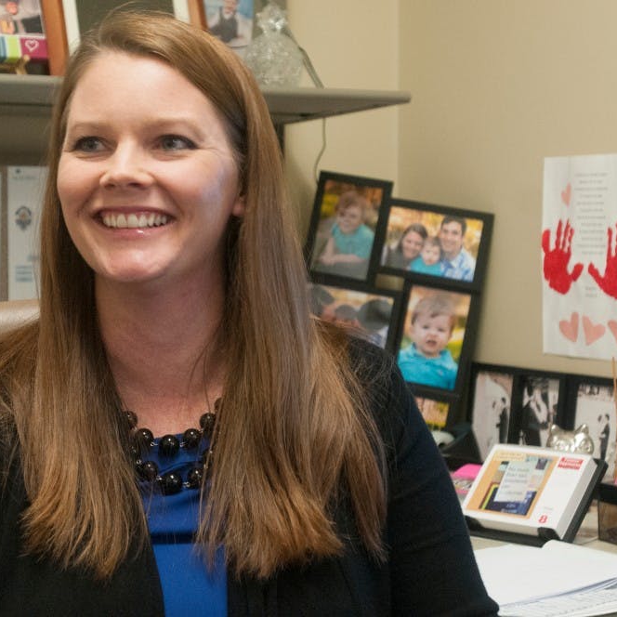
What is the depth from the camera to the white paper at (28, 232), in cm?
223.8
